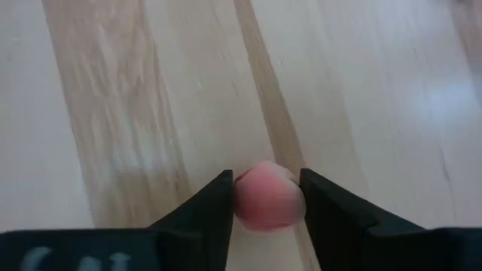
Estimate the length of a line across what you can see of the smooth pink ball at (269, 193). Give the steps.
Physical size ≈ 2.9 cm
Edges: (268, 161), (271, 231)
Apparent size = √((271 − 268)² + (231 − 161)²) = 70 px
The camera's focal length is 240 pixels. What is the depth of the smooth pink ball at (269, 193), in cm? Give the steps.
Depth = focal length × physical size / apparent size = 240 × 2.9 / 70 = 9.9 cm
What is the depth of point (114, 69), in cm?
11.6
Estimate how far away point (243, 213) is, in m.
0.10
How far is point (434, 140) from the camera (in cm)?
13.1
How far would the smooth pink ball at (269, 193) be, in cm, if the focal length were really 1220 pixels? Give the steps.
Depth = focal length × physical size / apparent size = 1220 × 2.9 / 70 = 50.5 cm
